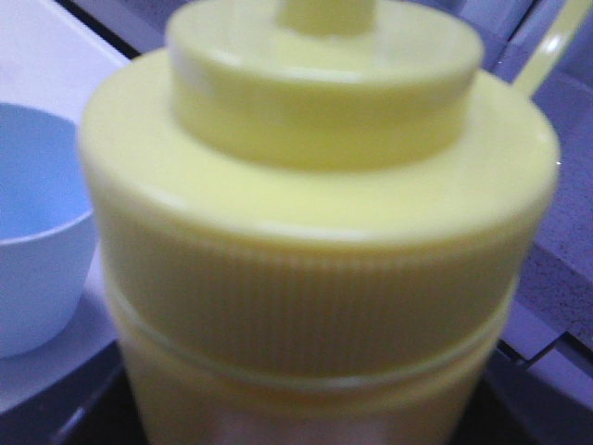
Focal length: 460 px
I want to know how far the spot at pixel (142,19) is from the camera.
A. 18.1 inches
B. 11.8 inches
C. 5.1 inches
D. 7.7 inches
A
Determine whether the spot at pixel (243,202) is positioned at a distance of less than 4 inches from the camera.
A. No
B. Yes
B
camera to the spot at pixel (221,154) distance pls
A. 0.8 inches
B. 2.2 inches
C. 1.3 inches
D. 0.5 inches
B
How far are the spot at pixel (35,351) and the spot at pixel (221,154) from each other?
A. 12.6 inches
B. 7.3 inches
B
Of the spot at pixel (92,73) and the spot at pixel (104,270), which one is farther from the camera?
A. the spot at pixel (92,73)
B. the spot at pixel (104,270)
A
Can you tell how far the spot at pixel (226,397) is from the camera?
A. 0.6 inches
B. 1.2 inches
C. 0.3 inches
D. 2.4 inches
D
